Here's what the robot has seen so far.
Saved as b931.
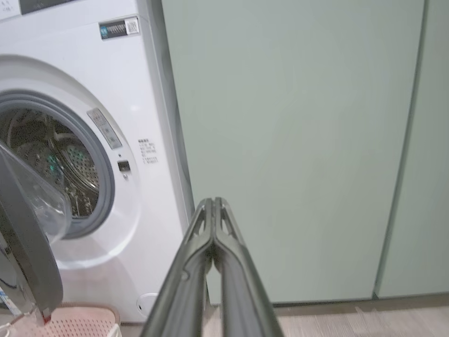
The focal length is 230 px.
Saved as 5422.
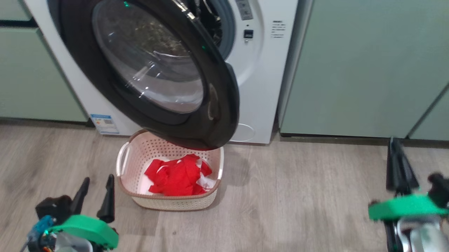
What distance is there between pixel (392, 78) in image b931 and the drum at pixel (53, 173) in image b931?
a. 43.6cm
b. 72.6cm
b.

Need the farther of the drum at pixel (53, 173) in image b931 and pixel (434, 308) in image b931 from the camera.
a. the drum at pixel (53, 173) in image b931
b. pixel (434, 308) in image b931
b.

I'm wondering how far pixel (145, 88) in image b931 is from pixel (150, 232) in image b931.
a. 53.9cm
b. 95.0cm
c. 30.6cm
c.

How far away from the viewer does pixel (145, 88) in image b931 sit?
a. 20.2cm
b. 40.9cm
b.

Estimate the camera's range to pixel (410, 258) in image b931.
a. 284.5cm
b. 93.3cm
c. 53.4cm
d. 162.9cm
c.

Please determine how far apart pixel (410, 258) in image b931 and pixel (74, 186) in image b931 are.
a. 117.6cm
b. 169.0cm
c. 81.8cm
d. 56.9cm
c.

